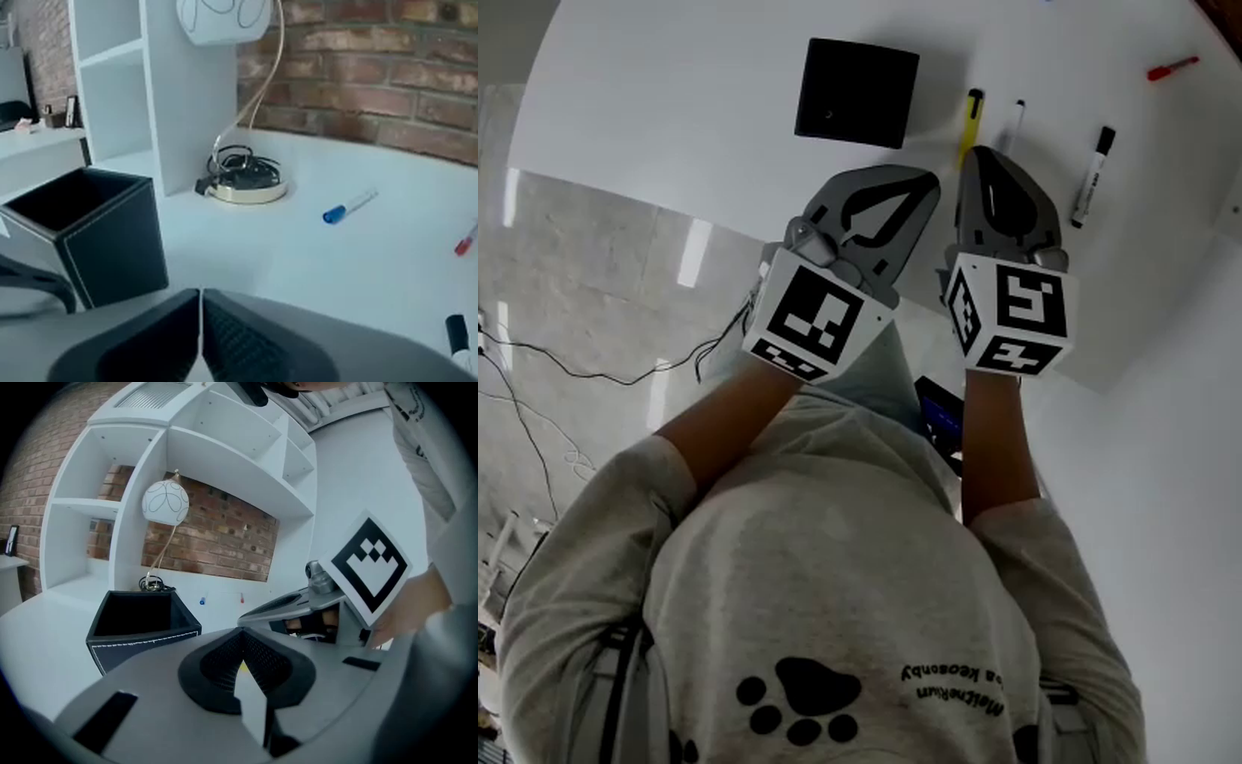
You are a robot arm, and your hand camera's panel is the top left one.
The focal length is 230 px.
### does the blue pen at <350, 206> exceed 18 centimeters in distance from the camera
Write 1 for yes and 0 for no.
1

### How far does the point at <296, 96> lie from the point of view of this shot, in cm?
49.7 centimeters

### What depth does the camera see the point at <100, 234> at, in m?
0.128 meters

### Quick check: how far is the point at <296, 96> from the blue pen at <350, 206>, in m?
0.278 meters

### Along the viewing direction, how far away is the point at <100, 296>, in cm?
13.3 centimeters

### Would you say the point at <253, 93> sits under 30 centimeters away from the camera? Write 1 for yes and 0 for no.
0

